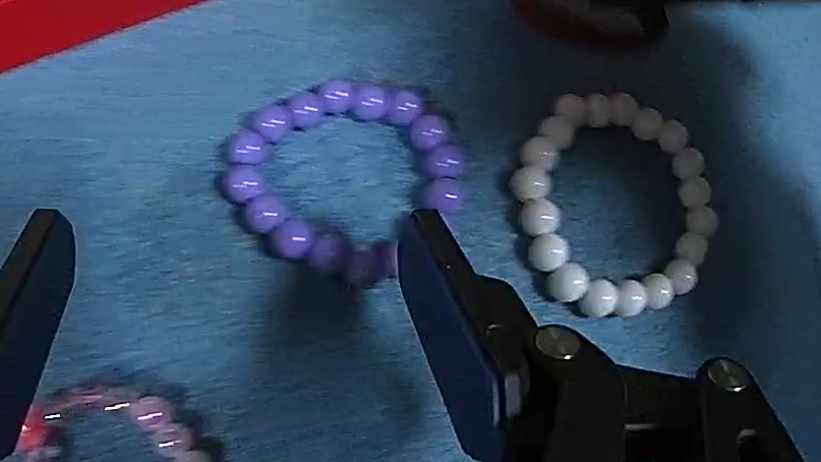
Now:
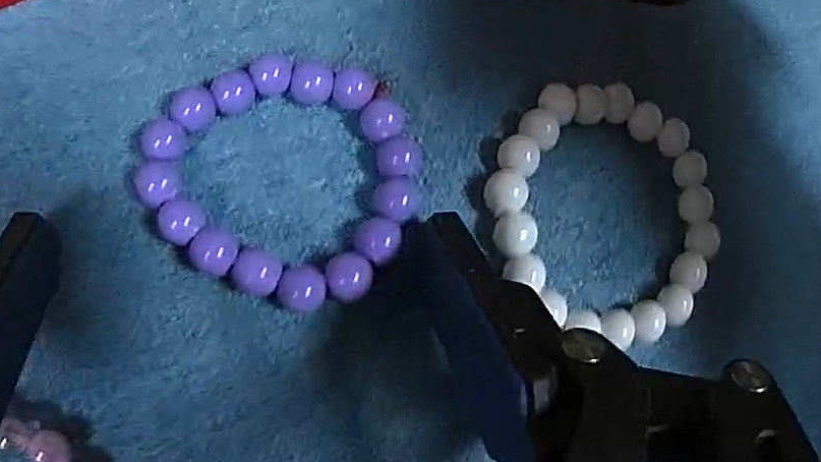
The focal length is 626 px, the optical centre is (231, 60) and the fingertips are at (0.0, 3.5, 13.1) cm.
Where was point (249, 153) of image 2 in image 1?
[317, 158]
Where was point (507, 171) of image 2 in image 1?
[529, 167]
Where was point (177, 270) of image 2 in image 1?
[261, 255]
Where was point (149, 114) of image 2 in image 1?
[232, 128]
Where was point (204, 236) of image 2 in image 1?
[285, 226]
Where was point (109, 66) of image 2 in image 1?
[195, 90]
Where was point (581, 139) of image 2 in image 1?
[593, 140]
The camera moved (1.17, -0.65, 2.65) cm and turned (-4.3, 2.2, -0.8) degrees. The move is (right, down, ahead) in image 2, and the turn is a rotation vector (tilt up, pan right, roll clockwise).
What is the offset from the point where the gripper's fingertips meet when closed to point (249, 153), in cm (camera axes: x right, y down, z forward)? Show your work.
In image 1: (317, 158)
Lens distortion: small
Without the rotation = (317, 158) rotated by (4.3, -2.2, 0.8) degrees = (291, 111)
Shift in x = 291 - 249 = 42 px
Pixels from centre = 291 - 231 = 60 px
Depth = (focal length * move right - pixels from centre * move ahead) / shift = (626 * 1.17 - 60 * 2.65) / 42 = (732.42 - 159) / 42 = 573.42 / 42 = 13.7 cm
Right of the camera = (x - centre x) * depth / focal length = (249 - 231) * 13.7 / 626 = 0.4 cm
Down from the camera = (y - centre y) * depth / focal length = (153 - 60) * 13.7 / 626 = 2.0 cm
From the fingertips = (right, down, depth) - fingertips = (0.4, 2.0, 13.7) - (0.0, 3.5, 13.1) = (0.4, -1.5, 0.6) cm
Between the fingers? maybe
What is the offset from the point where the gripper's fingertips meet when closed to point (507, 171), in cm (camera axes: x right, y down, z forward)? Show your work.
In image 1: (529, 167)
Lens distortion: significant, but it mostly cancels in the depth
Without the rotation = (529, 167) rotated by (4.3, -2.2, 0.8) degrees = (496, 122)
Shift in y = 122 - 171 = -49 px
Pixels from centre = 122 - 60 = 62 px
Depth = (focal length * move down - pixels from centre * move ahead) / shift = (626 * (-0.65) - 62 * 2.65) / (-49) = (-406.9 - 164.3) / (-49) = -571.2 / (-49) = 11.7 cm
Right of the camera: about 5.6 cm
Down from the camera: about 2.3 cm
From the fingertips = (right, down, depth) - fingertips = (5.6, 2.3, 11.7) - (0.0, 3.5, 13.1) = (5.6, -1.2, -1.4) cm
Between the fingers? no
